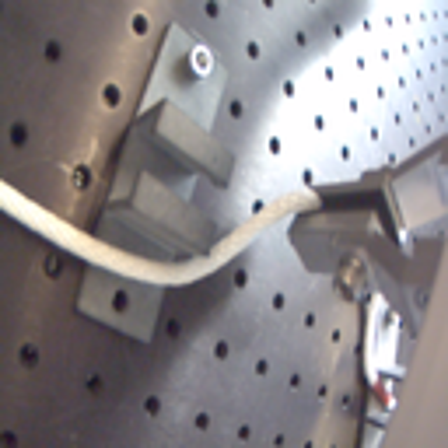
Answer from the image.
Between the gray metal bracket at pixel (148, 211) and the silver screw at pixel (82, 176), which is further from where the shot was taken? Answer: the silver screw
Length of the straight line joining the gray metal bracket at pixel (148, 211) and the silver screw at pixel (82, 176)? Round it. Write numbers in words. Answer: four centimetres
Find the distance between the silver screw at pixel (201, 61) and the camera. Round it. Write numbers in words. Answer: fourteen centimetres
